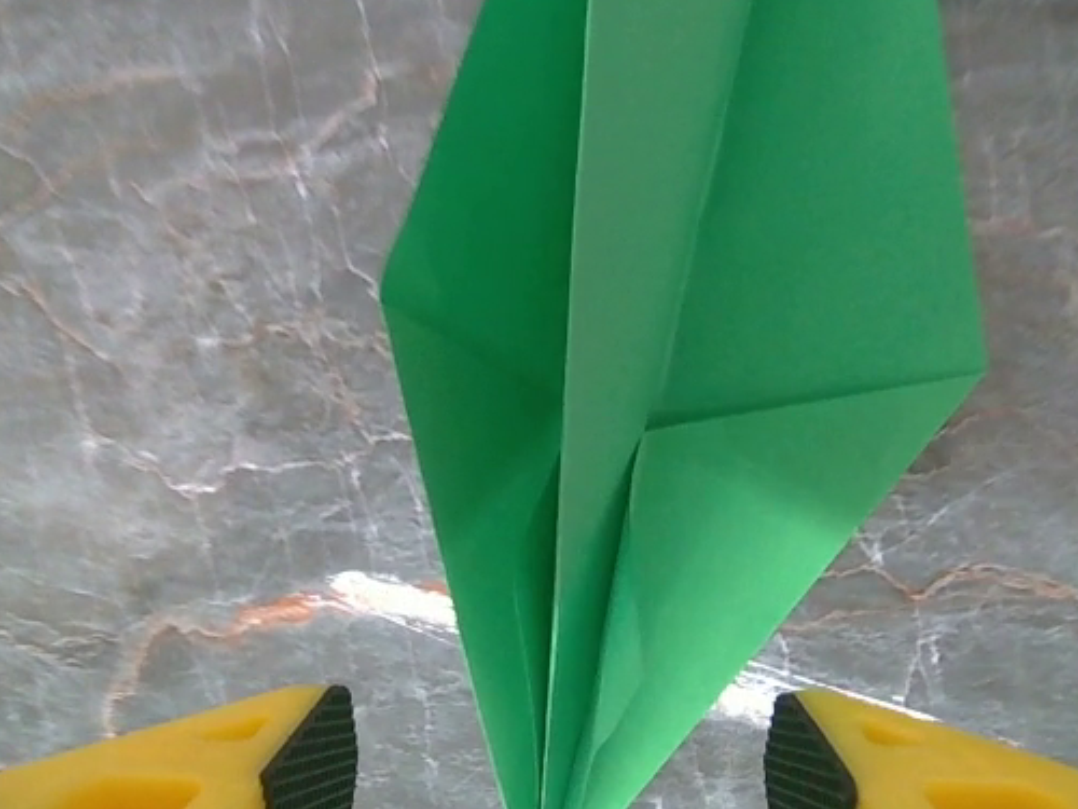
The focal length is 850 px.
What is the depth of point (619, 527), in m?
0.138
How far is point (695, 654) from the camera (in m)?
0.141
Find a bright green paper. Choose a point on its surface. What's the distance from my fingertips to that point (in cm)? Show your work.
Where the fingertips would meet: pixel (561, 726), depth ~ 9.3 cm
Bright green paper: pixel (682, 288), depth ~ 13.4 cm
Ahead = object depth - fingertip depth = 13.4 - 9.3 = 4.1 cm
Right of the fingertips ~ 1.9 cm
Down from the fingertips ~ -5.4 cm
Total distance = sqrt(ahead**2 + right**2 + down**2) = sqrt(4.1**2 + 1.9**2 + (-5.4)**2) = 7.0 cm
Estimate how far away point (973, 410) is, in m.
0.132
